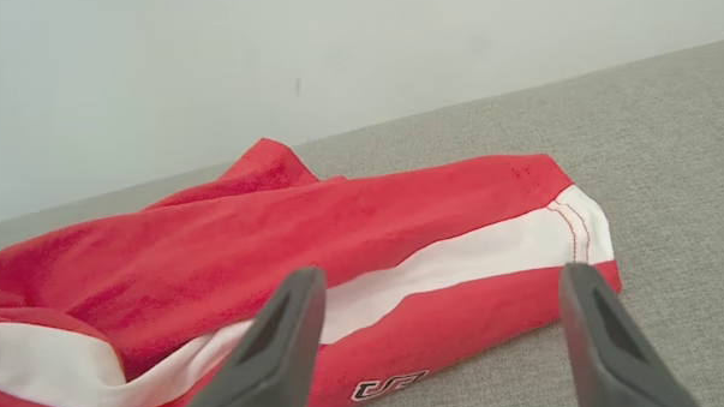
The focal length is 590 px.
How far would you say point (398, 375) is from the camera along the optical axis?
0.21 m

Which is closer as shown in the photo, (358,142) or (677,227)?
(677,227)

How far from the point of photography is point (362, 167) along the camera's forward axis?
0.38 metres

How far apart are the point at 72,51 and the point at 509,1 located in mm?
421

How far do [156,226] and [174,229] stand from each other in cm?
1.0

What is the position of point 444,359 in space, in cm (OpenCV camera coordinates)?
(3.0, 5.7, 21.0)

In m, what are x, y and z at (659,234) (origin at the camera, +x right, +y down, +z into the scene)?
(0.129, 0.012, 0.238)

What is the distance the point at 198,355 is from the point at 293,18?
42.4 cm

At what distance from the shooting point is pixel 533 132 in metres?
0.35

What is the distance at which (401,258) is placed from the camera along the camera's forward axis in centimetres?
24.2

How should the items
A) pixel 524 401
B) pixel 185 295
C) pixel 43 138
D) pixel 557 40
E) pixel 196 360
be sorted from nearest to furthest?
pixel 524 401, pixel 196 360, pixel 185 295, pixel 557 40, pixel 43 138

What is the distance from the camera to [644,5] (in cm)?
54.6

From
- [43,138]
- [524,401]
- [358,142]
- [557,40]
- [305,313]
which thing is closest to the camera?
[305,313]

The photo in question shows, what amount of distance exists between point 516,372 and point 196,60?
1.663ft

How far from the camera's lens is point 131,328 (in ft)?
0.85

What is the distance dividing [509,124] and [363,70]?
25.8cm

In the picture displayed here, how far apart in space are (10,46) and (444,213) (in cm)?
55.1

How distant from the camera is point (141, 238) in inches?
11.63

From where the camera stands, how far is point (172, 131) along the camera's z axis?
0.66 m

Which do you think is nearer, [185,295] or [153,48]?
[185,295]

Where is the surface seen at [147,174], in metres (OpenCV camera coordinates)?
(-0.227, -0.029, 0.682)

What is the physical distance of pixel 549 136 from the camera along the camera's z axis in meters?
0.35

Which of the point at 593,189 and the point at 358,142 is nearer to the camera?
the point at 593,189
